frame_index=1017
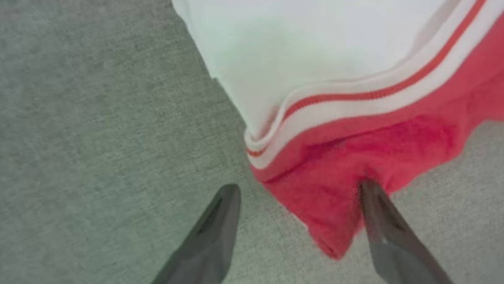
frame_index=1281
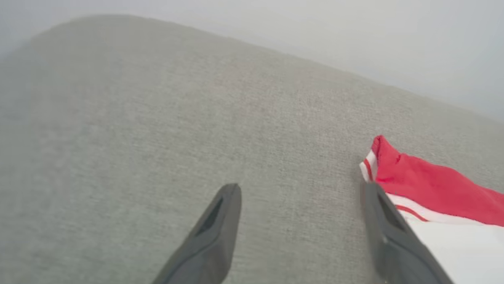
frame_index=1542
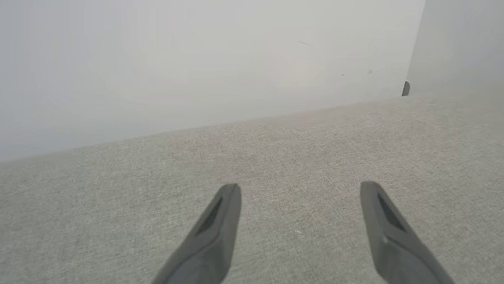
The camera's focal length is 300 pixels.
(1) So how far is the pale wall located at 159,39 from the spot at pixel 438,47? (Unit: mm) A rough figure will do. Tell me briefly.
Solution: Roughly 653 millimetres in a straight line.
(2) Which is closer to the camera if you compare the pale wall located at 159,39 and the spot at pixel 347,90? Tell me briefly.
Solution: The pale wall located at 159,39 is the nearer one.
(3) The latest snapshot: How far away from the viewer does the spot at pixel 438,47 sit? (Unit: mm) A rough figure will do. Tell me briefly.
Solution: About 698 millimetres from the camera.
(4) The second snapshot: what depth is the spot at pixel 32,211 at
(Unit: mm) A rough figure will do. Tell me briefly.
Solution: 204 millimetres, roughly.
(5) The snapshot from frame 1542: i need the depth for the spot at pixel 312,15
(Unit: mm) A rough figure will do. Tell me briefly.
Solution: Somewhere near 511 millimetres.
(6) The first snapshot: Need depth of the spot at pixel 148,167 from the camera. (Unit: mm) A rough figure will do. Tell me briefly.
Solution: 132 millimetres or so.
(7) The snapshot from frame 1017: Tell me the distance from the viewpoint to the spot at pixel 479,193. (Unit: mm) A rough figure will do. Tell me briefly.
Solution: It's about 142 millimetres away.
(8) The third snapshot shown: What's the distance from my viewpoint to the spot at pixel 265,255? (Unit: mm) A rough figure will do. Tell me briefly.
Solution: That's 180 millimetres.
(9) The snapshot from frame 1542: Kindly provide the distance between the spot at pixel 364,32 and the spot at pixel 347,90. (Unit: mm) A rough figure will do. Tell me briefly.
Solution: The distance is about 120 millimetres.
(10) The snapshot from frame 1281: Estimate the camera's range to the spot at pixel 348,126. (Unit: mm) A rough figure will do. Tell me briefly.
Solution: It's roughly 300 millimetres from the lens.
